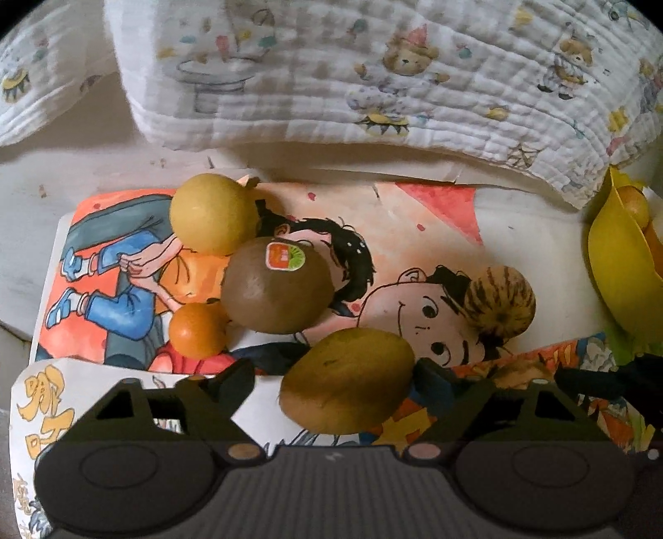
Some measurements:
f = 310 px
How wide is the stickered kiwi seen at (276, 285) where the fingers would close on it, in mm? Looks like 65 mm.
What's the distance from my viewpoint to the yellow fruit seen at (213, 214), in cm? Around 17 cm.
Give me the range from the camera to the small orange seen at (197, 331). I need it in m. About 0.16 m from the camera.
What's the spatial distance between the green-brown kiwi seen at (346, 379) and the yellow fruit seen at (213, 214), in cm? Roughly 12 cm.
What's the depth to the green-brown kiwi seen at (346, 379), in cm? The camera is 13 cm from the green-brown kiwi seen at (346, 379).
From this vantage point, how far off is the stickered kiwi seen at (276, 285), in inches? Roughly 6 in from the viewpoint.
